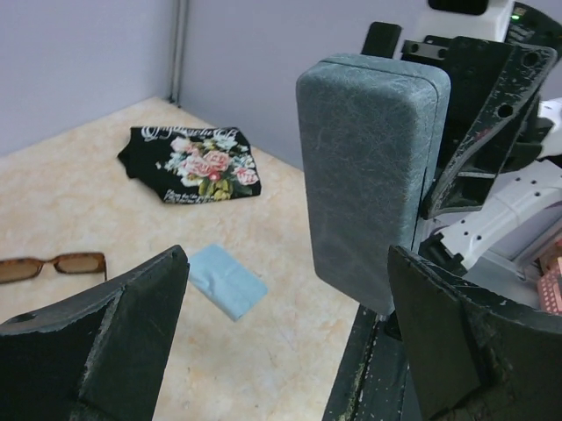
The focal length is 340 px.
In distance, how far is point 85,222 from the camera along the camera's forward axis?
0.575 metres

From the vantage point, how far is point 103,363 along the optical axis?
0.272 feet

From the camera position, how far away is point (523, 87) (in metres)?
0.191

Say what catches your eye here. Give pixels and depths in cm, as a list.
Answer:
- case [369, 175]: 17.4 cm

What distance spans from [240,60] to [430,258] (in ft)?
2.143

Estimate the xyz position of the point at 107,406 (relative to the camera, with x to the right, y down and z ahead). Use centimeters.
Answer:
(-4.5, 4.9, 8.5)

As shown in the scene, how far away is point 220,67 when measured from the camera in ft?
2.933

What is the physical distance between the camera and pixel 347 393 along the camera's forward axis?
50.6 centimetres

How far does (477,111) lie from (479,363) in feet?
0.633

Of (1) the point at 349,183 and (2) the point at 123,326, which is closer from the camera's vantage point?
(2) the point at 123,326

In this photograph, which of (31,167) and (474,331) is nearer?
(474,331)

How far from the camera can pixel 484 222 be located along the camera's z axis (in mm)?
527

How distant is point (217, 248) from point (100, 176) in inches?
10.87

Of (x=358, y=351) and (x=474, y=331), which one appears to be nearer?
(x=474, y=331)

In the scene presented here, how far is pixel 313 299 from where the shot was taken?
597 mm

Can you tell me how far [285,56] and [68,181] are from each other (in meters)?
0.539

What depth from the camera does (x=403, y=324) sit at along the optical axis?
0.129 meters

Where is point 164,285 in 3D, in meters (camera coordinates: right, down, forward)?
(-0.043, 0.027, 0.123)
